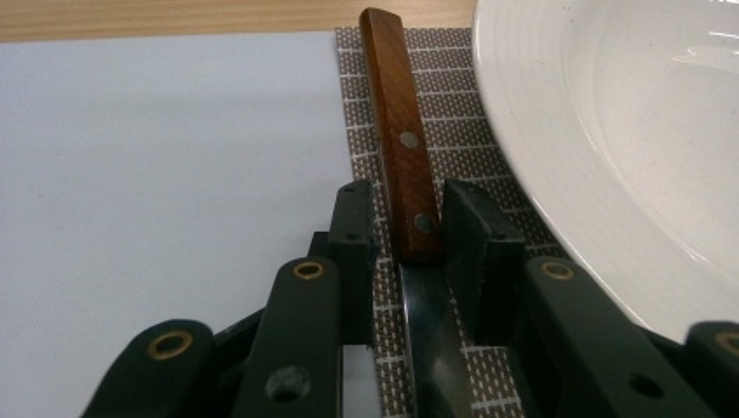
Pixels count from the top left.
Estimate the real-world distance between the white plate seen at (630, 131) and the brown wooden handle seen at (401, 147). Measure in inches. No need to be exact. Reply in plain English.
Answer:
Straight-line distance, the white plate seen at (630, 131) to the brown wooden handle seen at (401, 147): 3 in.
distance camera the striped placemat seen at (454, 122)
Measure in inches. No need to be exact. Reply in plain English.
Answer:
In this image, the depth of the striped placemat seen at (454, 122) is roughly 5 in.
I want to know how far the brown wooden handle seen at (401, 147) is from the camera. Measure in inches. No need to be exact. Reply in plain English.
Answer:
The image puts the brown wooden handle seen at (401, 147) at a depth of 4 in.
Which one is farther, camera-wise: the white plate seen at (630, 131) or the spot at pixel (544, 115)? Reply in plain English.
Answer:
Comparing the spot at pixel (544, 115) and the white plate seen at (630, 131), the more distant object is the white plate seen at (630, 131).
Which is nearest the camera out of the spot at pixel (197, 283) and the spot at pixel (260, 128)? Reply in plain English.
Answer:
Comparing the spot at pixel (197, 283) and the spot at pixel (260, 128), the smaller distance from the camera belongs to the spot at pixel (197, 283).
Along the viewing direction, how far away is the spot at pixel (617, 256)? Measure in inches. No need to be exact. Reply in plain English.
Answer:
The spot at pixel (617, 256) appears at a camera distance of 3 in.
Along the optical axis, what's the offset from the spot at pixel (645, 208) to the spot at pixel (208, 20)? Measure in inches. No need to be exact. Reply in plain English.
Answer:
The distance from the camera to the spot at pixel (208, 20) exceeds that to the spot at pixel (645, 208) by 3 in.
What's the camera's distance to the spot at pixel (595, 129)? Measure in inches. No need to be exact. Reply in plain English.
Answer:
In camera coordinates, the spot at pixel (595, 129) has a depth of 5 in.
